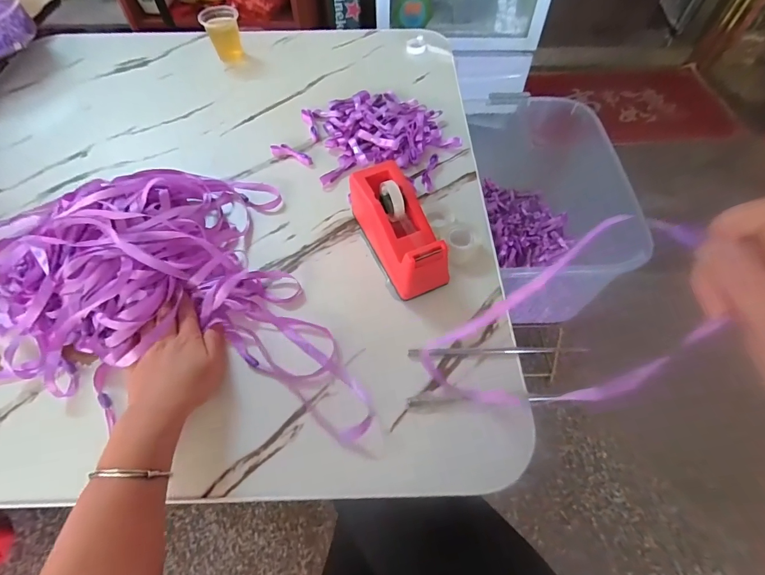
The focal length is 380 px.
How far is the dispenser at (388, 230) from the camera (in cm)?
43.4
